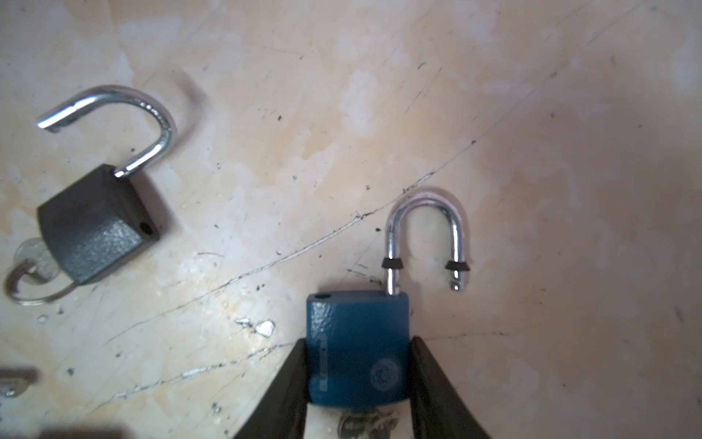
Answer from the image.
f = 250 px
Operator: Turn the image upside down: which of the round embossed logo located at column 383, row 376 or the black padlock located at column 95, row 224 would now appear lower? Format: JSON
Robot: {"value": "the black padlock"}
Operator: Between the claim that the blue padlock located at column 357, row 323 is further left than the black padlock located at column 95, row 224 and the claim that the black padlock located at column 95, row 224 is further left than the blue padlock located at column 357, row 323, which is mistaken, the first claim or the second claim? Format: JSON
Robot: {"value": "the first claim"}
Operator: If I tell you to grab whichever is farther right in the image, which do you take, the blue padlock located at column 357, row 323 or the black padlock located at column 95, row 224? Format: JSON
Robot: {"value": "the blue padlock"}
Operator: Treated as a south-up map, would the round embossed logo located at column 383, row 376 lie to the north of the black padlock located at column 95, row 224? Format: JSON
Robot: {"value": "yes"}
